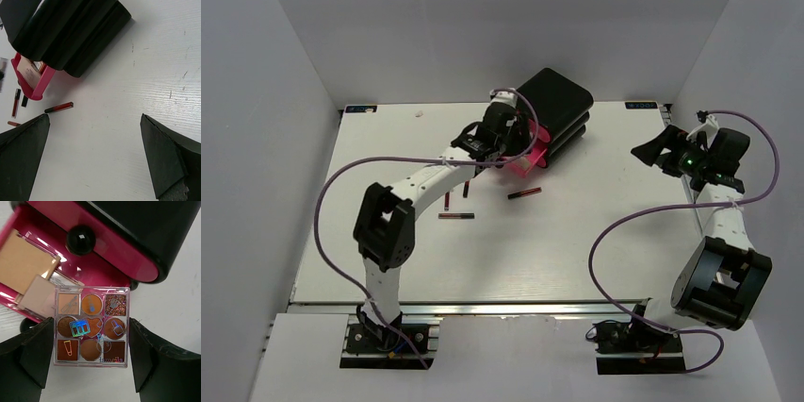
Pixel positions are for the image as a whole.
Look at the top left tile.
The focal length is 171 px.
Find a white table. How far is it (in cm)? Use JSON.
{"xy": [158, 79], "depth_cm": 33.0}
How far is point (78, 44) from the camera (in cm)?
34.6
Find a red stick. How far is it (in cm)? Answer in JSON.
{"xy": [59, 107], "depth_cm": 46.6}
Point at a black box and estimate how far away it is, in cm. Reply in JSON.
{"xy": [62, 31], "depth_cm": 31.3}
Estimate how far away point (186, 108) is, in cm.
29.2
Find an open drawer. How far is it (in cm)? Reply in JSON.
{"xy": [28, 79], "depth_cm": 43.1}
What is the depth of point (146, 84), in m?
0.342
